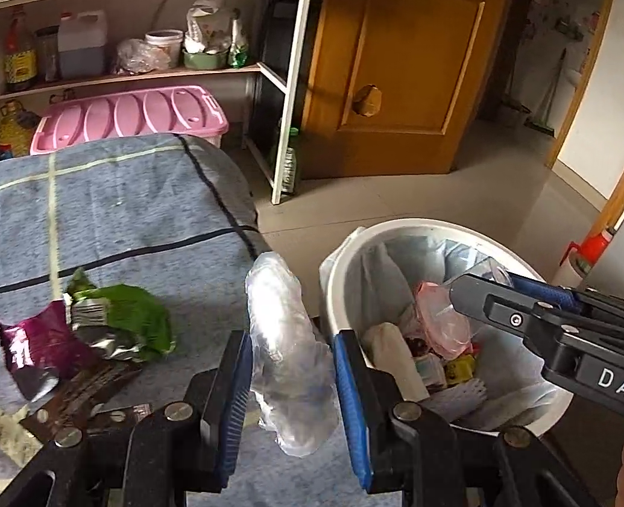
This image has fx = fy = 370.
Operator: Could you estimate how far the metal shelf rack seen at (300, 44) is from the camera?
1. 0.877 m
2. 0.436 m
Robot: 1
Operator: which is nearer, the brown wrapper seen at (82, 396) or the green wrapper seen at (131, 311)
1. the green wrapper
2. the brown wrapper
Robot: 2
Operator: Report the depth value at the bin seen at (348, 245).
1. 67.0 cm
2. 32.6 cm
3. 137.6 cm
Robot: 2
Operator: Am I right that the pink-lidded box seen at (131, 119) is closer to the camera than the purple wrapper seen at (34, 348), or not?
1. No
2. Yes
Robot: 1
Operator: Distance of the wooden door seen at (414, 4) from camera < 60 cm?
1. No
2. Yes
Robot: 1
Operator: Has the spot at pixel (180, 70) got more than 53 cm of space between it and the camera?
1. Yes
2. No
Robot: 1
